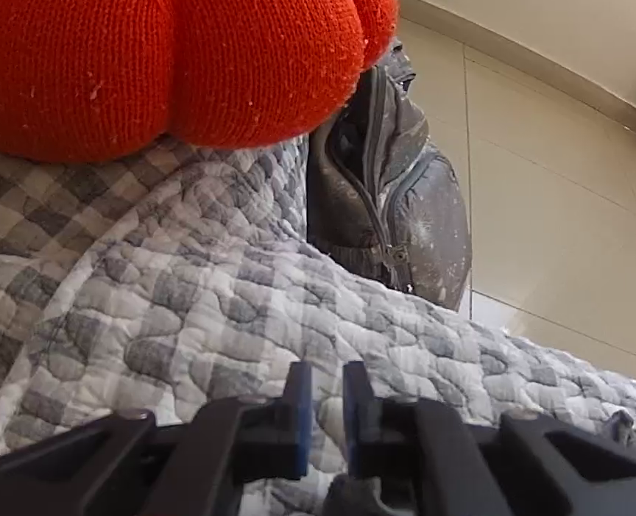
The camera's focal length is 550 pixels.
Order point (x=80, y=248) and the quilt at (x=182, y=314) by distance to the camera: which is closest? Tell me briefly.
The quilt at (x=182, y=314).
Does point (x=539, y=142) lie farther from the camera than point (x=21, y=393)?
yes
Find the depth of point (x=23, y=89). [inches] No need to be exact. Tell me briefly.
Around 8 inches.
